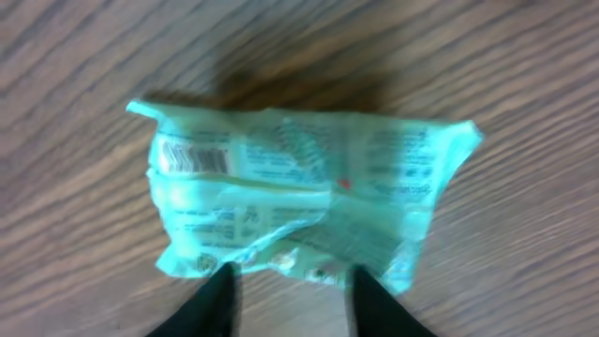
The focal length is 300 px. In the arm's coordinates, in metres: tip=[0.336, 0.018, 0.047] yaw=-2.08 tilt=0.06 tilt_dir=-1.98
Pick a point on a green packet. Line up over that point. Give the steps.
Green packet: at (273, 210)
Spot straight below the gripper: (290, 195)
Error right in the image ≈ -0.006 m
Error up in the image ≈ 0.011 m (measured in the arm's xy plane; from this camera angle, the point appears below the landing spot)
Image right, in the arm's axes = (cos(yaw), sin(yaw)) = (cos(-2.08), sin(-2.08)) = (-0.487, -0.873)
Image up, in the arm's axes = (-sin(yaw), cos(yaw)) = (0.873, -0.487)
Move = error right * image right + error up * image up = -0.006 * (-0.487, -0.873) + 0.011 * (0.873, -0.487) = (0.013, 0.000) m
Goal = tip + move = (0.336, 0.018) + (0.013, 0.000) = (0.349, 0.018) m
Length of the move = sqrt(0.013^2 + 0.000^2) = 0.013 m
Lined up to begin with (within 0.02 m)? 0.013 < 0.02, so yes
